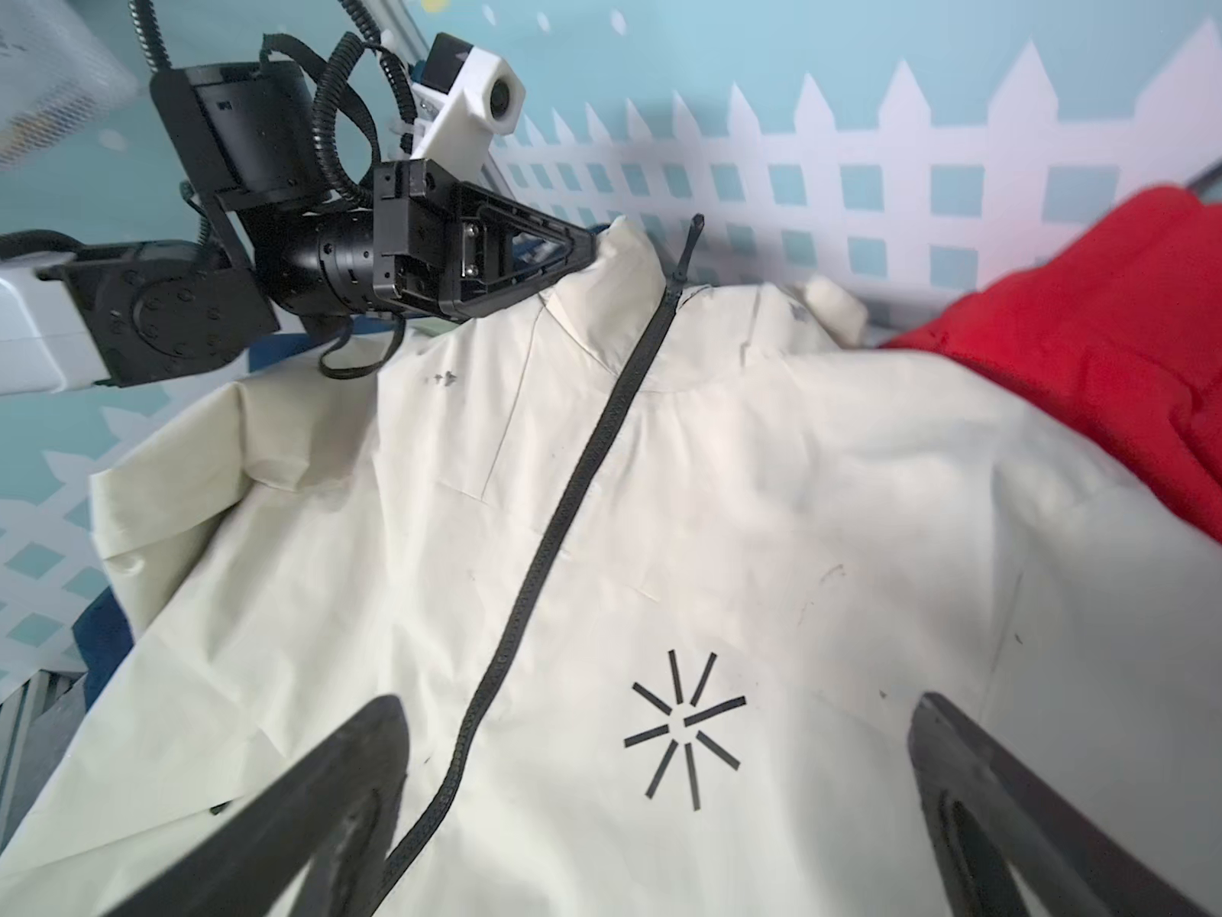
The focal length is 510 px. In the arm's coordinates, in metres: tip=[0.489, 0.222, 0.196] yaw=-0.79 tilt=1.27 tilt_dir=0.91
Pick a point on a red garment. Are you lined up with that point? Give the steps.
Red garment: at (1208, 332)
Spot straight below the gripper: (774, 842)
Offset right in the picture ~ 0.201 m
Offset up in the picture ~ 0.147 m
Picture right, in the arm's axes = (cos(yaw), sin(yaw)) = (cos(-0.79), sin(-0.79)) = (0.704, -0.710)
Picture up, in the arm's axes = (-sin(yaw), cos(yaw)) = (0.710, 0.704)
Move = offset right * picture right + offset up * picture up = 0.201 * (0.704, -0.710) + 0.147 * (0.710, 0.704) = (0.246, -0.039) m
Goal = tip + move = (0.489, 0.222) + (0.246, -0.039) = (0.735, 0.183) m
Length of the move = sqrt(0.246**2 + (-0.039)**2) = 0.249 m
Lined up (within 0.02 m)? 0.249 >= 0.02, so no
